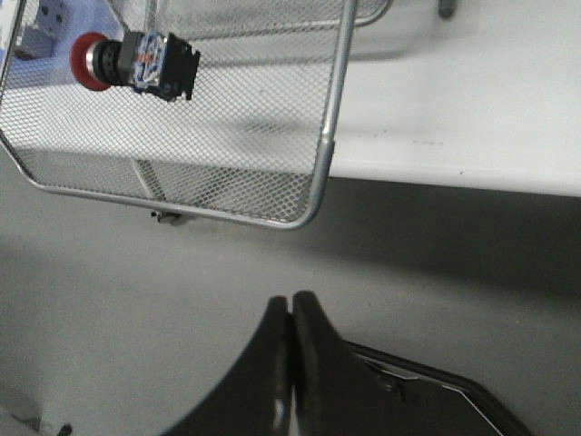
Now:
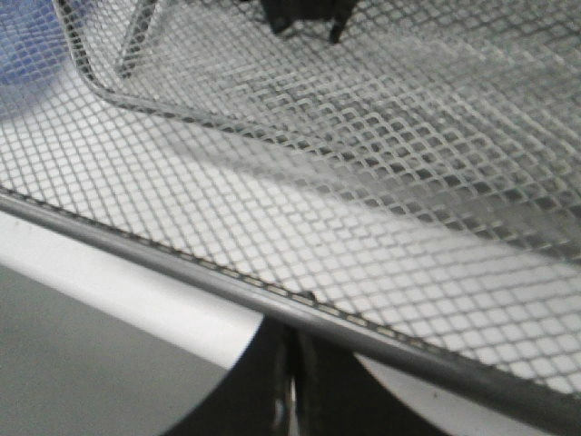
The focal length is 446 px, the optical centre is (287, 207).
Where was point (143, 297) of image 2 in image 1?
[180, 143]
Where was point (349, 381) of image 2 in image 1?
on the gripper
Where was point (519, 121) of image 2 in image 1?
out of view
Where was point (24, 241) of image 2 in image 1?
[114, 134]
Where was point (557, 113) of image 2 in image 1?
out of view
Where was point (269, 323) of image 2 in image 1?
on the gripper
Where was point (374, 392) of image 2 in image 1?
on the gripper
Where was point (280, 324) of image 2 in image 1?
on the gripper
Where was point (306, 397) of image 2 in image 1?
on the gripper
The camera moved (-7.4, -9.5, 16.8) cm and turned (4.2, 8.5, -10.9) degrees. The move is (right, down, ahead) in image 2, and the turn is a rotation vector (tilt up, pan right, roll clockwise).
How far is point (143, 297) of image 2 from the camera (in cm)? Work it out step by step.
Same point in image 1: (180, 143)
Lens distortion: small
Without the rotation = (180, 143) rotated by (-4.2, -8.5, 10.9) degrees = (120, 148)
Shift in y = 148 - 297 = -149 px
Pixels from centre = 148 - 207 = -59 px
Depth = (focal length * move down - pixels from centre * move ahead) / shift = (446 * (-9.5) - (-59) * 16.8) / (-149) = (-4237 - (-991.2)) / (-149) = -3245.8 / (-149) = 21.8 cm
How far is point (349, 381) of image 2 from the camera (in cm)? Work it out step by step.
Same point in image 1: it moves with the camera, so can't triangulate
Depth ~ 7.3 cm
